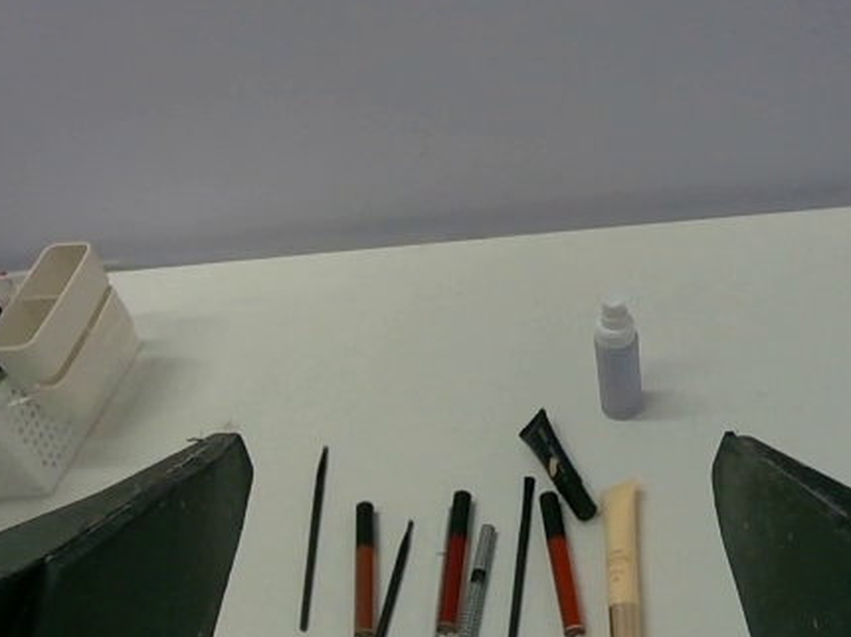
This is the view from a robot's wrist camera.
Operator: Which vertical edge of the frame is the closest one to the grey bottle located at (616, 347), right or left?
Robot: right
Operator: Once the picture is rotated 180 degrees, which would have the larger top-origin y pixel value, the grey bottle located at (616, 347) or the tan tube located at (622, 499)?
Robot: the grey bottle
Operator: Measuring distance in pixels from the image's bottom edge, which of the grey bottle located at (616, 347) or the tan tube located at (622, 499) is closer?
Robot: the tan tube
